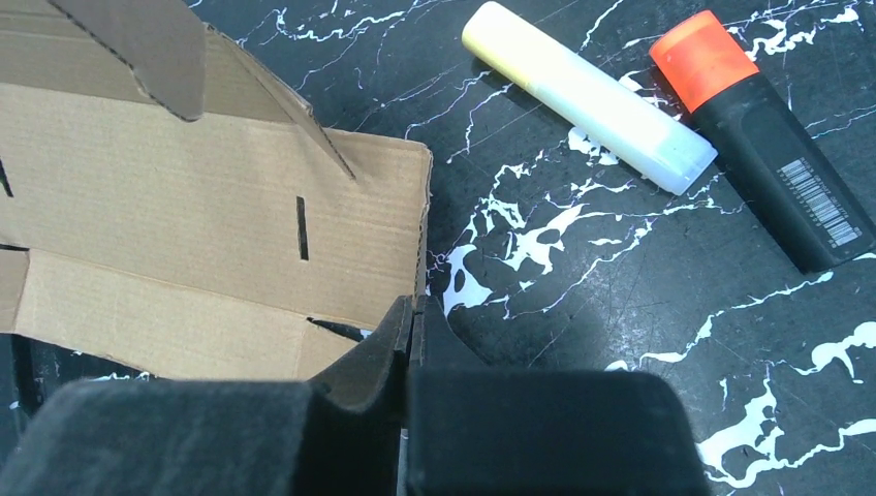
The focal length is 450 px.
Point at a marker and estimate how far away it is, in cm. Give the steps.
Pixel: (783, 176)
Opposite edges: (674, 29), (846, 261)
Size in pixels = √((846 − 674)² + (261 − 29)²) = 289 px
True size ≈ 10.4 cm
Depth = focal length × true size ÷ size in pixels = 450 × 10.4 ÷ 289 = 16.2 cm
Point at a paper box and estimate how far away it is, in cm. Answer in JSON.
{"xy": [195, 219], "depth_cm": 20.1}
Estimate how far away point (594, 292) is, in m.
0.182
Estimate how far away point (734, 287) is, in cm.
16.8
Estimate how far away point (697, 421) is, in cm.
16.5
